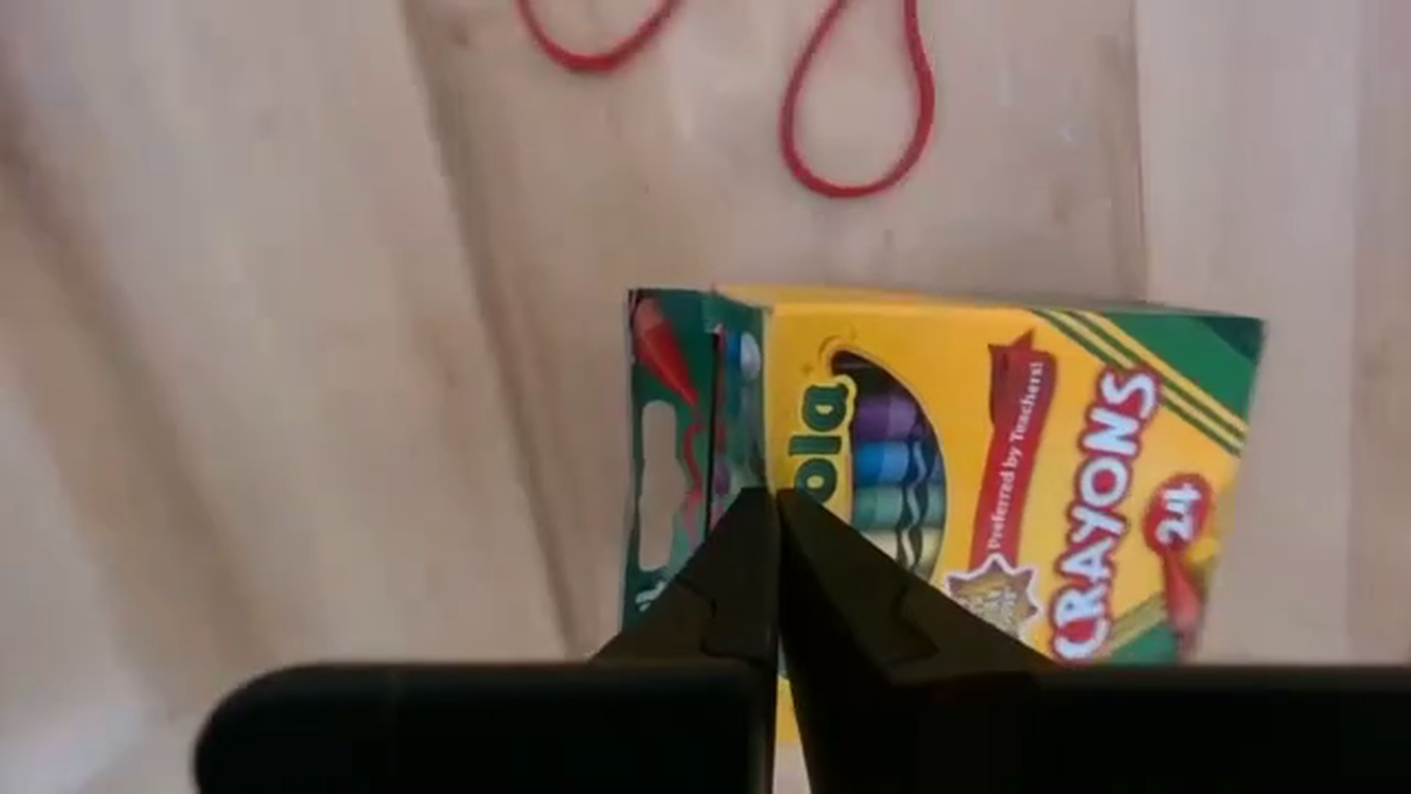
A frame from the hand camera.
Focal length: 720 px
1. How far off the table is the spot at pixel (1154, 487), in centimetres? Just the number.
3.2
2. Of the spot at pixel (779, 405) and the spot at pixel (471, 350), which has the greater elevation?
spot at pixel (779, 405)
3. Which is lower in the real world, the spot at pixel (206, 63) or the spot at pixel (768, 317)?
spot at pixel (206, 63)
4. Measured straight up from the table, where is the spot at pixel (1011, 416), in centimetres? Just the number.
3.7
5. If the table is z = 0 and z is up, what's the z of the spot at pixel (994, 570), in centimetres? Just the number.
3.8
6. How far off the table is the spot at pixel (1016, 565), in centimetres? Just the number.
3.8
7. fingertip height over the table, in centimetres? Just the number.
4.3
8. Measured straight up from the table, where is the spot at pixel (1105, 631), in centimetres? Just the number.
3.5
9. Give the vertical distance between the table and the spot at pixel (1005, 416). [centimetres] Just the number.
3.8
